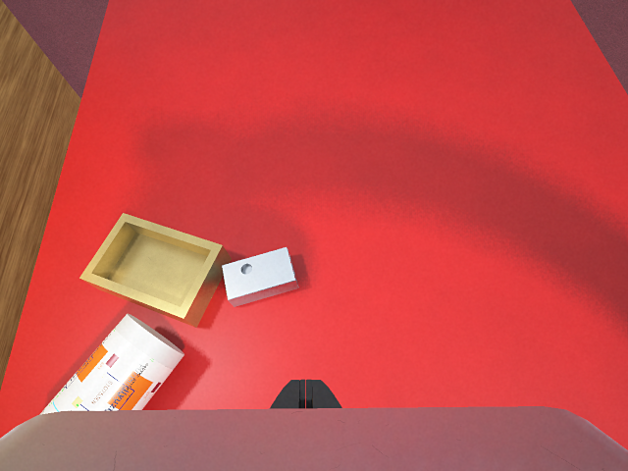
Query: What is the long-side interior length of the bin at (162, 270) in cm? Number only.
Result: 10.5
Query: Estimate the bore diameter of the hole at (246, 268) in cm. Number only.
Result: 1.1
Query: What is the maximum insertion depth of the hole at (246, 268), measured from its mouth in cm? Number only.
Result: 0.6
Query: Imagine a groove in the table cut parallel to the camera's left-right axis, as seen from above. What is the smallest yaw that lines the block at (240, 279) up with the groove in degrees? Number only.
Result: 15
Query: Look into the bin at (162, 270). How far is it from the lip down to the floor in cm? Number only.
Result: 2.4
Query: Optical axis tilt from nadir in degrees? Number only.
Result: 28
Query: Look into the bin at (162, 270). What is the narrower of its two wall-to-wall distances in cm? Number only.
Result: 6.2
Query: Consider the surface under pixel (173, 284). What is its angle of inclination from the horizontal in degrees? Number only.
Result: 0
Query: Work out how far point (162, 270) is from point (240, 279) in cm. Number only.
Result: 9.2
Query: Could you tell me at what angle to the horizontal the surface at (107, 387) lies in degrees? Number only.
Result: 23
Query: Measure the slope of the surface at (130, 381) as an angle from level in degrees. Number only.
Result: 44
